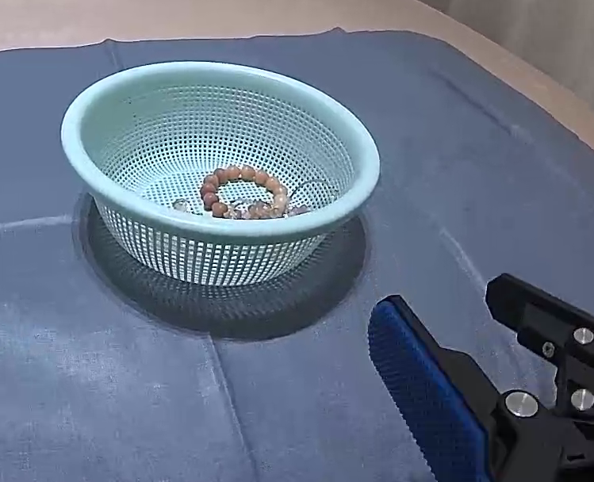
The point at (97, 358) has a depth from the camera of 0.253 m.
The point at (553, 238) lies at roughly 0.409 m from the camera.
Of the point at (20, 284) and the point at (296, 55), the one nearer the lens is the point at (20, 284).
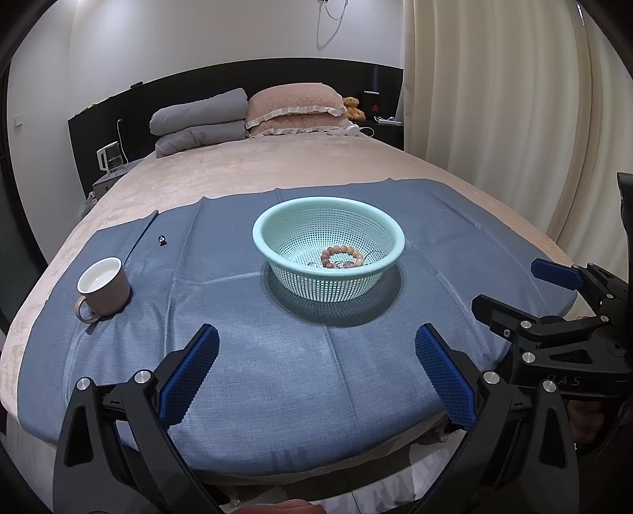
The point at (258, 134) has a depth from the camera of 1.375 m.
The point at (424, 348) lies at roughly 0.100 m from the camera.
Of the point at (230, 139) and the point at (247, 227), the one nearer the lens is the point at (247, 227).
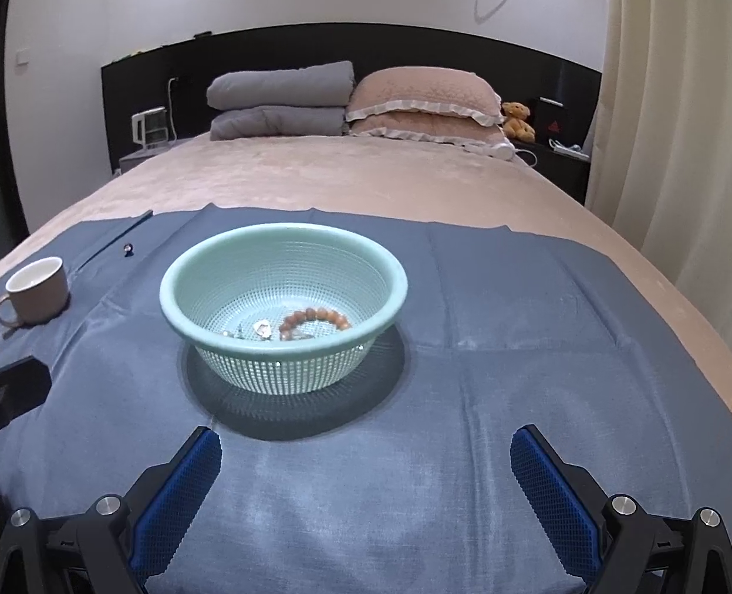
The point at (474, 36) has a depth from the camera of 1.436 m.
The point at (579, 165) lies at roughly 1.478 m from the camera.
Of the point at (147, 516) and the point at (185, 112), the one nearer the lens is the point at (147, 516).
